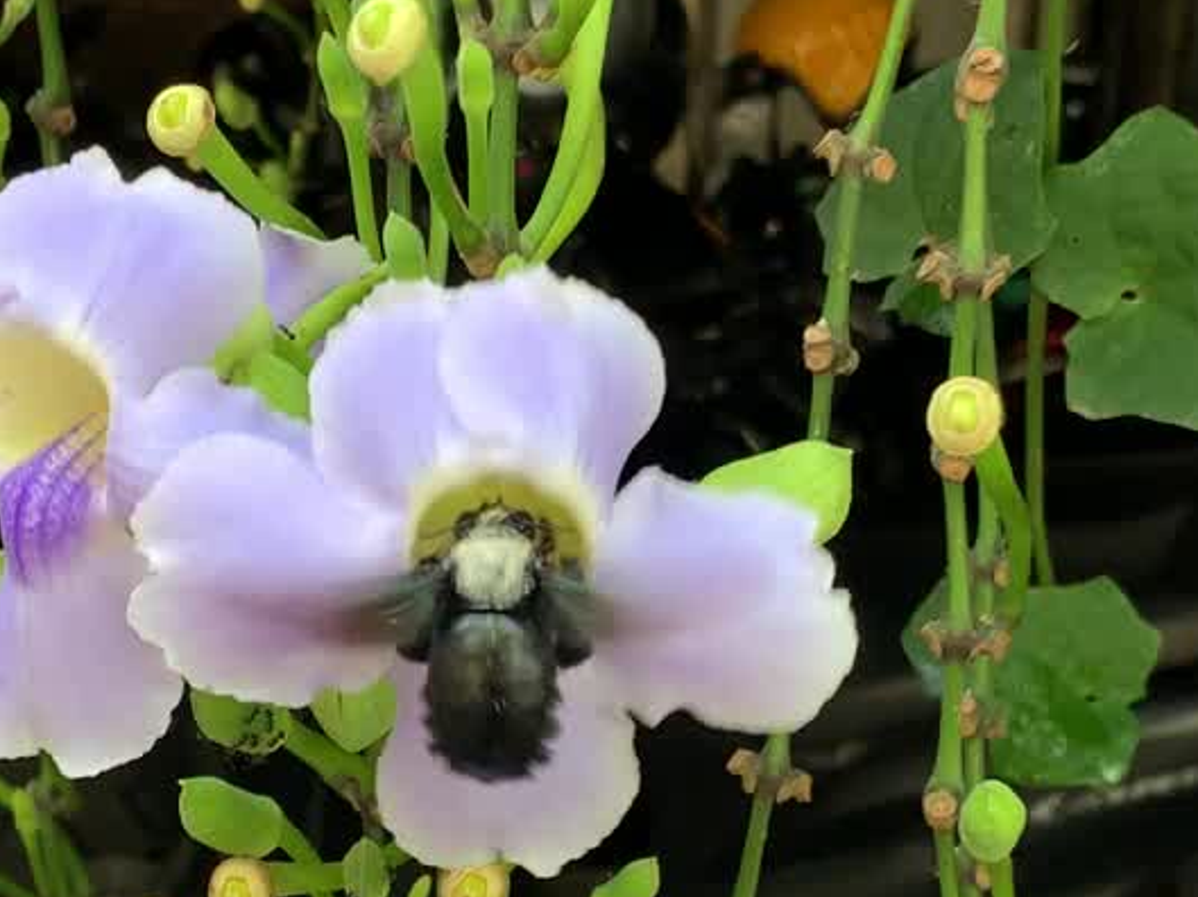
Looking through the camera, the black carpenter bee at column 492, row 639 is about 31 cm away.
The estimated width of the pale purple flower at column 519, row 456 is 7 cm.
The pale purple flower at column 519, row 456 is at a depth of 31 cm.
